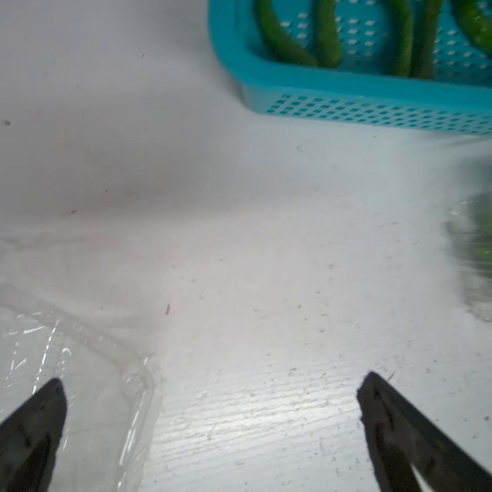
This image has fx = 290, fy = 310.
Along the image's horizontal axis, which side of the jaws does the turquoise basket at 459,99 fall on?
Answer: Right
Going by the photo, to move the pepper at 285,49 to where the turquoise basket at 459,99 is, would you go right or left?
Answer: Right
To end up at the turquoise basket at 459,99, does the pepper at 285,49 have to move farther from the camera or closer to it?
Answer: Closer
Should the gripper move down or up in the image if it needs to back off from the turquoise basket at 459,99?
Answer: Down
